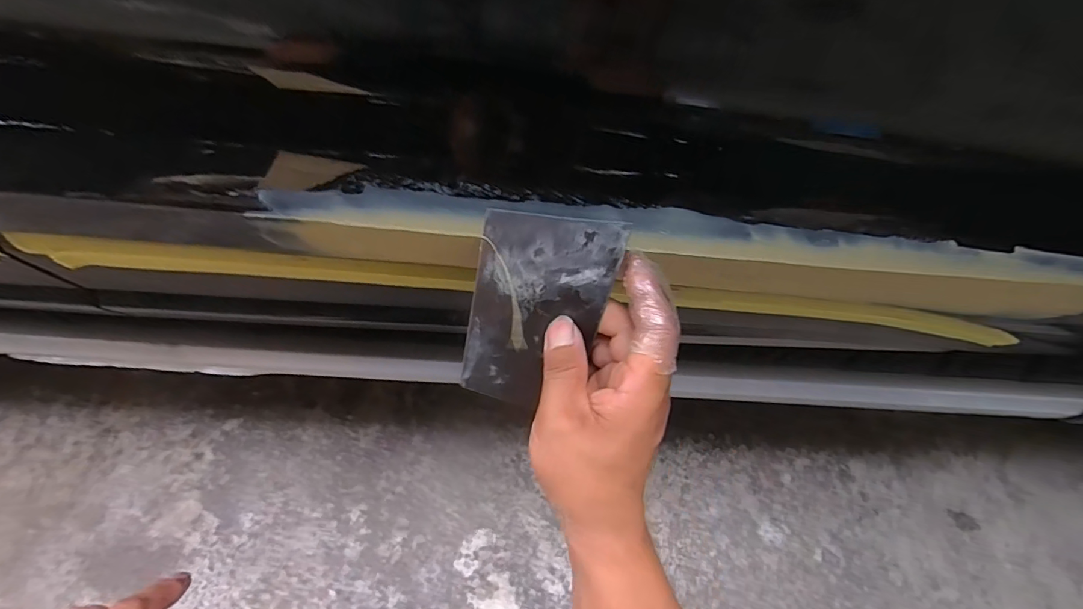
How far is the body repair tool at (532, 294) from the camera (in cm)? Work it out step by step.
Edges: (559, 216), (528, 408)
Real size across the line of sight ≈ 11.2 cm
Apparent size = √((559 − 528)² + (408 − 216)²) = 194 px
Focal length ≈ 460 px
Distance from the camera = focal length × real size ÷ apparent size = 460 × 11.2 ÷ 194 = 26.6 cm
